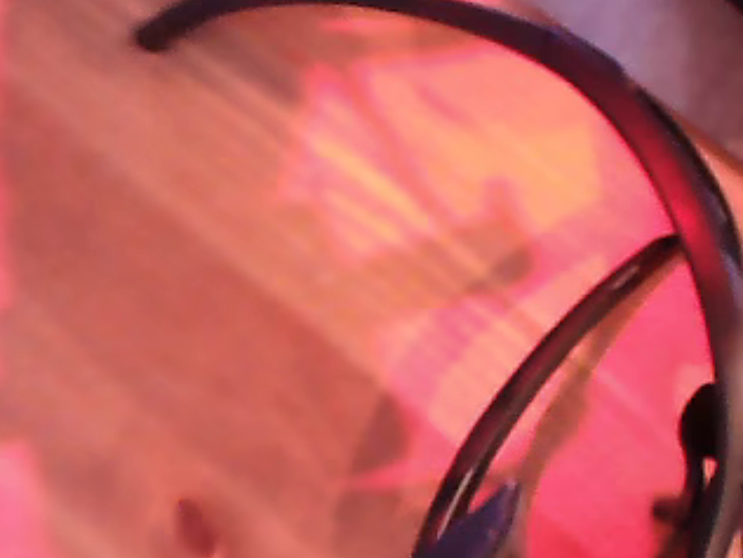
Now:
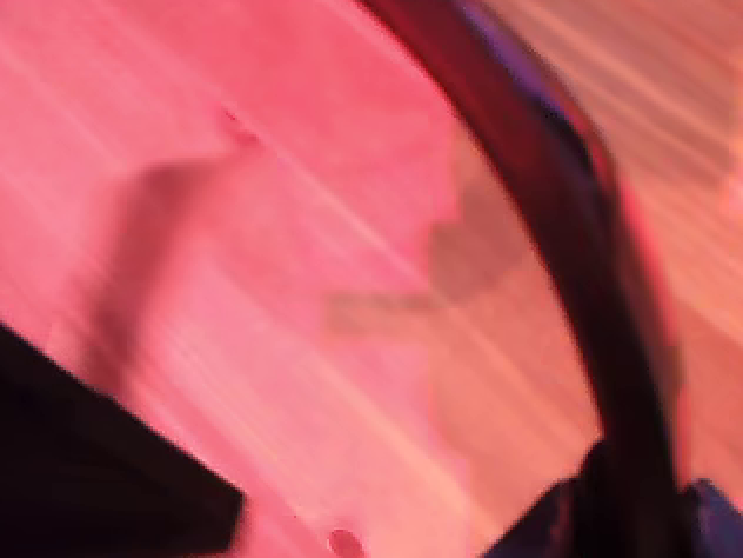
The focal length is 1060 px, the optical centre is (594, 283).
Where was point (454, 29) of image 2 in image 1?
moved
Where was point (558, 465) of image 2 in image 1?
[113, 428]
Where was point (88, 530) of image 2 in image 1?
out of view
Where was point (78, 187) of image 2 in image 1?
out of view
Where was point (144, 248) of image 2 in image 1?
out of view
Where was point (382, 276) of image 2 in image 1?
out of view
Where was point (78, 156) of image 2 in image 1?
out of view
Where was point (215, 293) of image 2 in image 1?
out of view
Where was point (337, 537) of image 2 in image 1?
out of view
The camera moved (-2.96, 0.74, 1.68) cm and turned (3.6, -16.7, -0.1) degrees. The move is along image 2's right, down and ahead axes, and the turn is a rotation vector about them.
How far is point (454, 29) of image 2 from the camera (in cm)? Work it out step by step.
In image 1: it moved, so can't triangulate
Depth: about 10.6 cm
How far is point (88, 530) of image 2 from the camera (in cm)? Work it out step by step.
In image 1: out of view, so can't triangulate
Depth: about 15.1 cm
